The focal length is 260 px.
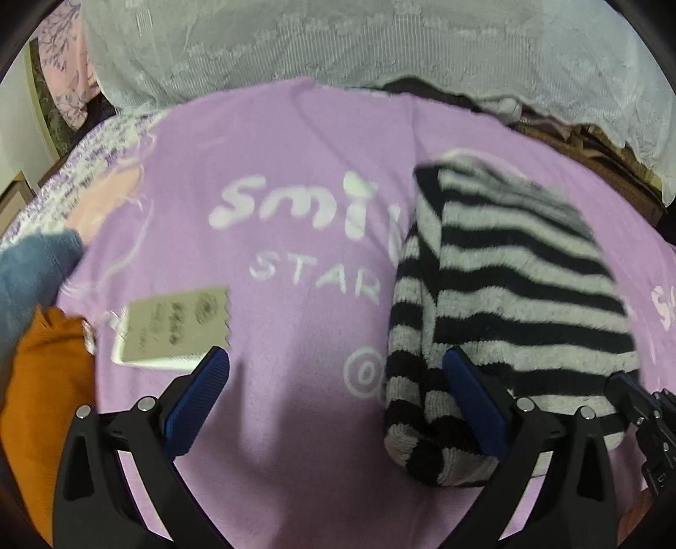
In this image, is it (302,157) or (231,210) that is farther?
(302,157)

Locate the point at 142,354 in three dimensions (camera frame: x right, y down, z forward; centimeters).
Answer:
(-12.7, 5.2, 13.1)

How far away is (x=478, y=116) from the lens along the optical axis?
1.031 ft

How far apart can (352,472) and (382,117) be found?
0.37m

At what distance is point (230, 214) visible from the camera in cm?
20.5

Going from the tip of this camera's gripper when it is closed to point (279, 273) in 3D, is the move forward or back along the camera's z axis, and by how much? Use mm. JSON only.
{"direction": "forward", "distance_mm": 36}

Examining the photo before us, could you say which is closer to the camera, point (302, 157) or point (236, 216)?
point (236, 216)

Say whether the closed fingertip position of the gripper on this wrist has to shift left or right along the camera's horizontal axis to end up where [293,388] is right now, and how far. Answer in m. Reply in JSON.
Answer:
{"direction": "left", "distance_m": 0.021}

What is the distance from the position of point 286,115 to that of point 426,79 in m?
0.32

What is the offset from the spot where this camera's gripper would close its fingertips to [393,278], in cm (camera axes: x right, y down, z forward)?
(3.9, -3.4, 3.7)

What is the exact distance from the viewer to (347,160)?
24.3cm

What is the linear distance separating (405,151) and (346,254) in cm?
16.7

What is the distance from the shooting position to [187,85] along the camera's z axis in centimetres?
41.9

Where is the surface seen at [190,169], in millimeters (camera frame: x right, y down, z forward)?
(-176, -132, 262)

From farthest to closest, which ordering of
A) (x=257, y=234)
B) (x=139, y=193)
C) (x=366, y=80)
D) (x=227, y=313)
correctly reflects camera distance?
1. (x=366, y=80)
2. (x=139, y=193)
3. (x=257, y=234)
4. (x=227, y=313)

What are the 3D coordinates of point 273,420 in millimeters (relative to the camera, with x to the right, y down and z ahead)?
(-31, 73, 115)

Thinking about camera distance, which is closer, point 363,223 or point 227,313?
point 227,313

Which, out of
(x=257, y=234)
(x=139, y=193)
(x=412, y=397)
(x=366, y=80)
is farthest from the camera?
(x=366, y=80)

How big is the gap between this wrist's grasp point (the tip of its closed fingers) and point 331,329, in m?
0.01

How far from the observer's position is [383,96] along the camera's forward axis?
0.35m

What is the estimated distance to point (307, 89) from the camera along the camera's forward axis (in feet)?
1.13

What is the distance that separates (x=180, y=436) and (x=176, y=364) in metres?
0.08

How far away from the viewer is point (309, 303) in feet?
0.50

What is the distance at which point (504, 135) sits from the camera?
0.28 meters

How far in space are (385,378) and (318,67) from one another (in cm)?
55.3

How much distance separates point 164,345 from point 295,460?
0.351ft

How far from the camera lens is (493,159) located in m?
0.27
